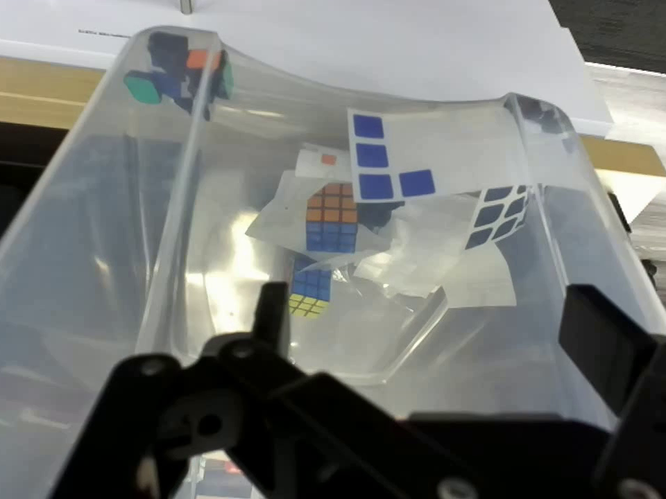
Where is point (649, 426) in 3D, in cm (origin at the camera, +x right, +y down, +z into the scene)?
(5.3, 3.0, 8.6)

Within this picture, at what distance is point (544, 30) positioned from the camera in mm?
469

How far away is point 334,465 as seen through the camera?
3.24 inches

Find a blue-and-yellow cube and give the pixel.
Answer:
(310, 288)

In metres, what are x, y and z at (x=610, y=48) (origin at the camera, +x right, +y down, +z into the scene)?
(0.666, -0.485, 1.229)

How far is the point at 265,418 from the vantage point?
0.097 m

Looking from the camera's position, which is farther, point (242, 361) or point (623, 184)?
point (623, 184)

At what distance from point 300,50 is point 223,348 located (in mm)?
328

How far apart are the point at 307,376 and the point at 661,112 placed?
1.608m

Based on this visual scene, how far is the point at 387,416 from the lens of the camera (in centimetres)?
8.8

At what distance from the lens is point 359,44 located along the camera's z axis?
1.341 feet

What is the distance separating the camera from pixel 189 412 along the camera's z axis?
0.110m

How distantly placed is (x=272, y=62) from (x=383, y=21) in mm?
119

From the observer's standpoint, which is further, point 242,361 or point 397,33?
point 397,33

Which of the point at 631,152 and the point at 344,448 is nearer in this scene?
the point at 344,448

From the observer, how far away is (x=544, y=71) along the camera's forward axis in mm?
422

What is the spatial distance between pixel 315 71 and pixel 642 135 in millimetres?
1401

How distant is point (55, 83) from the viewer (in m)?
0.340
